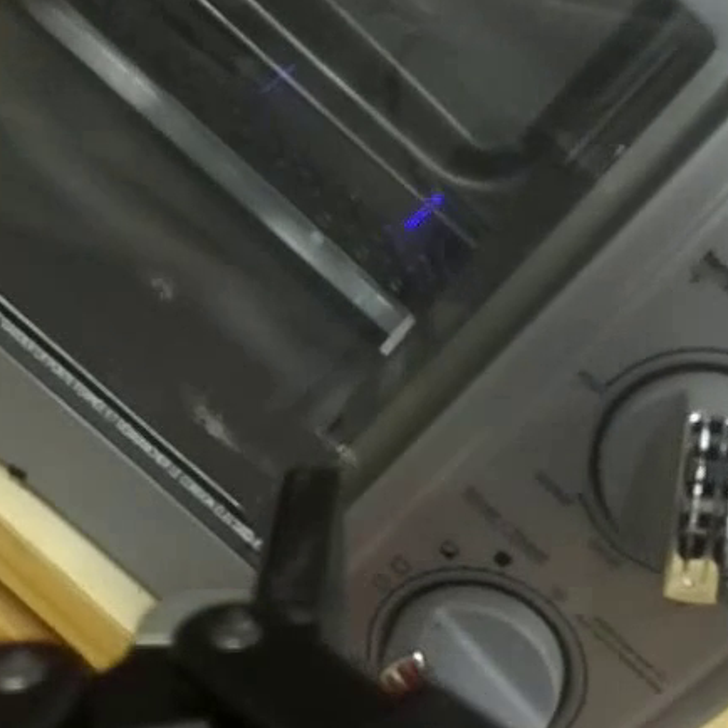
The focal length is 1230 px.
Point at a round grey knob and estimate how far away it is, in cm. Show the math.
Pixel: (477, 641)
Edge pixels: (401, 608), (562, 690)
Size in the image = √((562 - 401)² + (690 - 608)²) = 181 px
True size ≈ 3.4 cm
Distance from the camera = focal length × true size / size in the image = 1230 × 3.4 / 181 = 23.1 cm
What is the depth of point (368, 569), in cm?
23.6
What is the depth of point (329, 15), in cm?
37.5
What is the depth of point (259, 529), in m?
0.244
